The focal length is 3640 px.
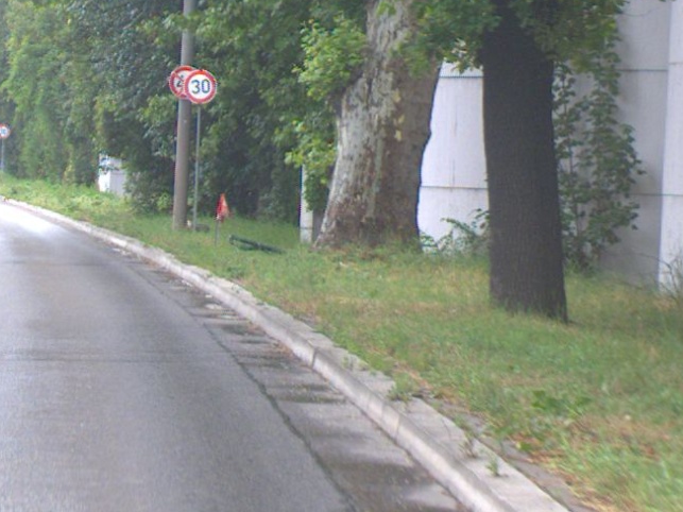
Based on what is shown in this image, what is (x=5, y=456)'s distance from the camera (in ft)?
60.6

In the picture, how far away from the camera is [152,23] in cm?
7308

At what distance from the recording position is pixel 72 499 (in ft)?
52.2

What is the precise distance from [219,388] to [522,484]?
813 cm

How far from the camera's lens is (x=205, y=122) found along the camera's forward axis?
243 ft

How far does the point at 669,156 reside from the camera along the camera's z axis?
146 ft

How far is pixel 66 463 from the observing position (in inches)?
699

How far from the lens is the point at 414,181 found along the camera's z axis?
45219mm

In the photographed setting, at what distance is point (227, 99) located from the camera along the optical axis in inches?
2512

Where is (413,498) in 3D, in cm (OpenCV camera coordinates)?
(32, 107, 1620)

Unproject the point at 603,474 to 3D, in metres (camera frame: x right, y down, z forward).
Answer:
(1.15, 0.95, 16.11)

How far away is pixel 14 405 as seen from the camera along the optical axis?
21.6 meters

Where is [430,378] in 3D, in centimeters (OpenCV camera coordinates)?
(53, 72, 2158)
